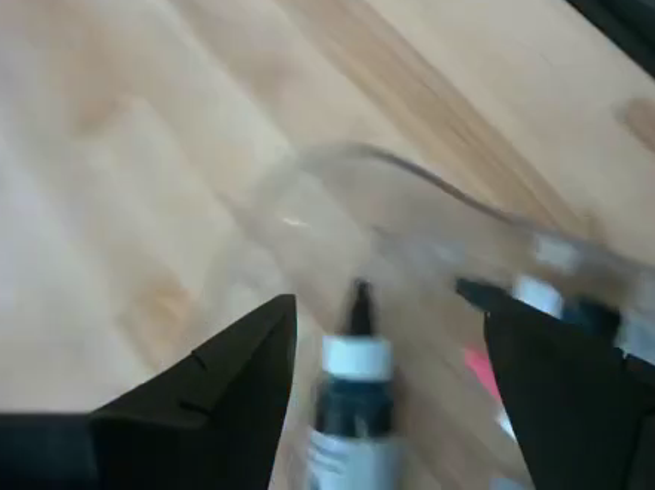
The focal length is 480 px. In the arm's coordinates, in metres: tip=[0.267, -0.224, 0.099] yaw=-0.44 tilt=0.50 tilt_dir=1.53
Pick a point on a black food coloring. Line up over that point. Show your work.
Black food coloring: at (354, 394)
Where the gripper would land: (424, 294)
Offset right in the image ≈ -0.025 m
Offset up in the image ≈ -0.037 m
Image right, in the arm's axes = (cos(yaw), sin(yaw)) = (cos(-0.44), sin(-0.44)) = (0.905, -0.426)
Image up, in the arm's axes = (-sin(yaw), cos(yaw)) = (0.426, 0.905)
Move = offset right × image right + offset up × image up = -0.025 × (0.905, -0.426) + (-0.037) × (0.426, 0.905) = (-0.038, -0.023) m
Target = tip + move = (0.267, -0.224) + (-0.038, -0.023) = (0.229, -0.247) m
Distance to move = √((-0.038)² + (-0.023)²) = 0.044 m
Lined up before the move (within 0.02 m)? 0.044 ≥ 0.02, so no
